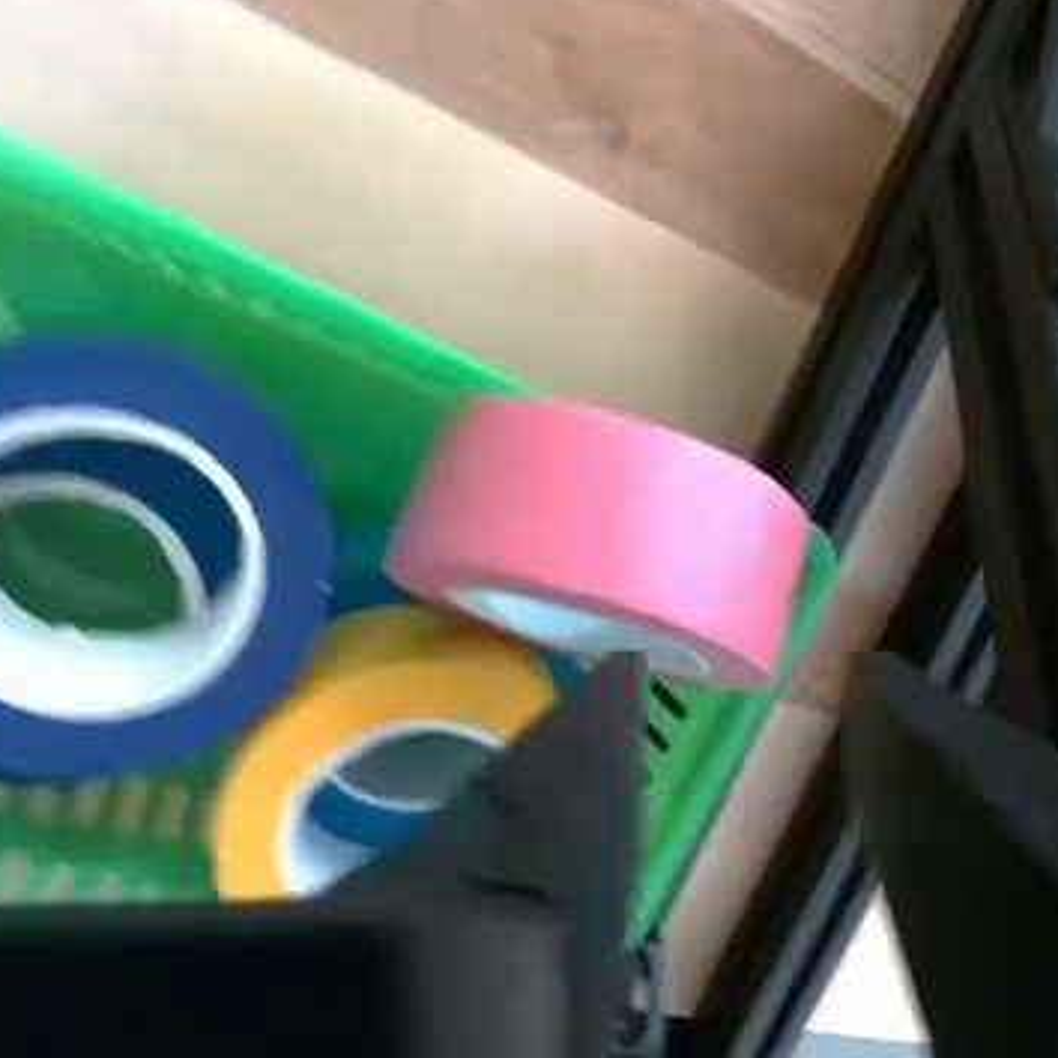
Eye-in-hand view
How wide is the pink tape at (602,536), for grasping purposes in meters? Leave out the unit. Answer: 0.054
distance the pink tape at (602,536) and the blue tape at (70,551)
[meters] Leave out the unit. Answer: 0.105
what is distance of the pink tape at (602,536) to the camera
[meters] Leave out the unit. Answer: 0.119
